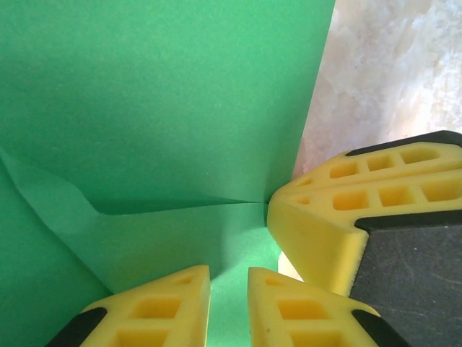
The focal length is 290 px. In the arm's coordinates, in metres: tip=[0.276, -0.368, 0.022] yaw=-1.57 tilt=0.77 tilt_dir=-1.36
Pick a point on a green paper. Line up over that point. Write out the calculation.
Green paper: pixel (153, 115)
Where the gripper would land: (217, 271)
Gap right in the picture ≈ -0.020 m
Gap up in the picture ≈ 0.054 m
Picture right, in the arm's axes = (cos(yaw), sin(yaw)) = (cos(-1.57), sin(-1.57)) = (0.001, -1.000)
Picture up, in the arm's axes = (-sin(yaw), cos(yaw)) = (1.000, 0.001)
Move = gap right * picture right + gap up * picture up = -0.020 * (0.001, -1.000) + 0.054 * (1.000, 0.001) = (0.054, 0.020) m
Goal = tip + move = (0.276, -0.368) + (0.054, 0.020) = (0.330, -0.348) m
Distance to move = sqrt(0.054^2 + 0.020^2) = 0.058 m
Lined up before moving (within 0.02 m)? 0.058 >= 0.02, so no
